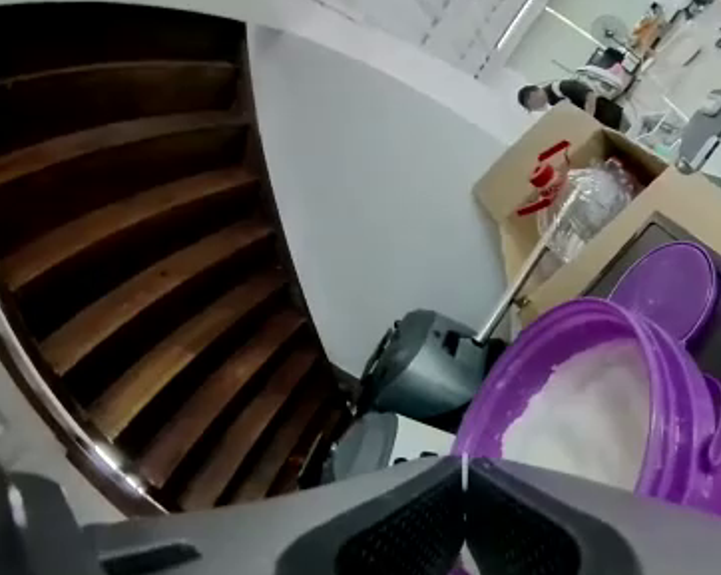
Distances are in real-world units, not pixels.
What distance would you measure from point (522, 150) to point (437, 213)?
0.489 meters

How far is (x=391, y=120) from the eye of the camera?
130.3 centimetres

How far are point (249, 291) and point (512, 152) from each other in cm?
141.0

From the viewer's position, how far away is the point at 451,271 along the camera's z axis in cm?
148.6

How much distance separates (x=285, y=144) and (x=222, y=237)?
54.4 cm

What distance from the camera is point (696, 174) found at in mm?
338

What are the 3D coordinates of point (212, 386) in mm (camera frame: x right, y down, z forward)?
(-712, 444, 1405)

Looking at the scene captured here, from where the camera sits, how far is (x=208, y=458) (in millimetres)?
1344

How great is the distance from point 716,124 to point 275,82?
6.094 ft

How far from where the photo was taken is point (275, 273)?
1781mm

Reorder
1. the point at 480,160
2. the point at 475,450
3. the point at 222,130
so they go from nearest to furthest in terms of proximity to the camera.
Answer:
the point at 475,450 < the point at 480,160 < the point at 222,130

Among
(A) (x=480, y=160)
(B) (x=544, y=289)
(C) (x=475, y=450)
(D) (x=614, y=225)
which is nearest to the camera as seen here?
(C) (x=475, y=450)

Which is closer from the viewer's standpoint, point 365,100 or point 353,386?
point 365,100

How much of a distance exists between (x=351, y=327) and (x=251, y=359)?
604 mm

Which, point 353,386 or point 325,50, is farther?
point 353,386

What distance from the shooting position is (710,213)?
30.5 centimetres

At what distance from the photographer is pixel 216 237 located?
145.6cm

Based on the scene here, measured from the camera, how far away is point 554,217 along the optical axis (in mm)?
610

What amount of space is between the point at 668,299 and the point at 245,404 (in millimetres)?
1797

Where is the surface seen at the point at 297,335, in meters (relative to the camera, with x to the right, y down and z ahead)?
(-0.388, 0.286, 1.905)

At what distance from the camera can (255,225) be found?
1.636 meters

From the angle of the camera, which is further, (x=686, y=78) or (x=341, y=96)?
(x=686, y=78)

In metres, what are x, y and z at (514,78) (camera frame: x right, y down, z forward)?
(2.556, -4.022, 4.547)
